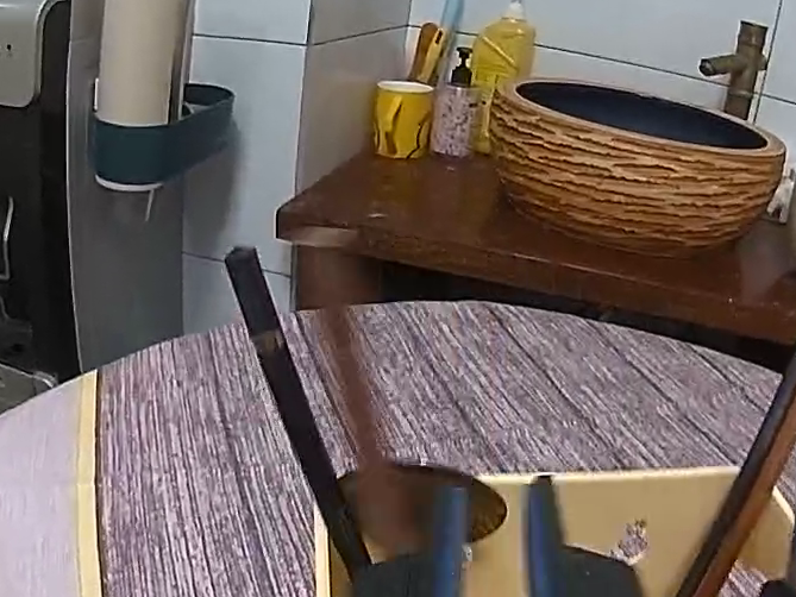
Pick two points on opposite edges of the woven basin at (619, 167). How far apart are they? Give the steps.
True size ≈ 33.4 cm
Opposite edges: (490, 135), (766, 204)
Size in the image = √((766 - 490)² + (204 - 135)²) = 284 px
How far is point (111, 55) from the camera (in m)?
0.594
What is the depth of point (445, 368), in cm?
54.3
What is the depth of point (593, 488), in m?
0.214
